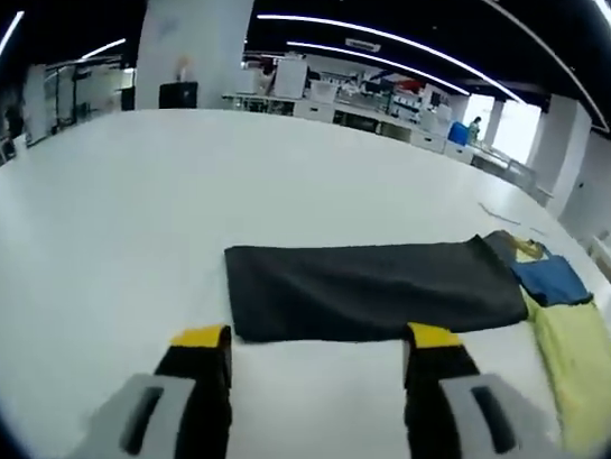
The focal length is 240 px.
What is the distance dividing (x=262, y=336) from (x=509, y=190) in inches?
44.97

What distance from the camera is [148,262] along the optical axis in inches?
6.63

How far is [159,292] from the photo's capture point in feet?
0.48

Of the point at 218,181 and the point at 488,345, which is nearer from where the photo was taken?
the point at 488,345

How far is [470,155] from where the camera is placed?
2.06 metres

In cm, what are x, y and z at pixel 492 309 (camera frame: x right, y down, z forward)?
(18.6, 8.1, 17.1)

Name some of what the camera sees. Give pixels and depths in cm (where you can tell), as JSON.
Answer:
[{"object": "flat yellow sheet", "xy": [579, 358]}, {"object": "long dark grey cloth", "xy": [371, 291], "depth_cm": 18.2}, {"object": "white table", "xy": [113, 212], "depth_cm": 21.3}]

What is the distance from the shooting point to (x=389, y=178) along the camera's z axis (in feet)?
1.45

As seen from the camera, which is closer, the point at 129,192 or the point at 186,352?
the point at 186,352

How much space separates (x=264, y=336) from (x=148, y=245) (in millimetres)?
139

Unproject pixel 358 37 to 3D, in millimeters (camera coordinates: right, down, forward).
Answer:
(1253, -4757, 4324)

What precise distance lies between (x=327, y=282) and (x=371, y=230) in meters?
0.11

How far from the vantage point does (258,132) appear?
0.60m

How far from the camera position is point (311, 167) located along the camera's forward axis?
0.41 meters

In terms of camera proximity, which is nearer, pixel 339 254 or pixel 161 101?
pixel 339 254

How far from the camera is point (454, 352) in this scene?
2.90 inches

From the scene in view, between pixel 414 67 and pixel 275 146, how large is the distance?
22.736 feet

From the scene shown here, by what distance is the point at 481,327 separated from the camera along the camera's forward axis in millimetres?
157
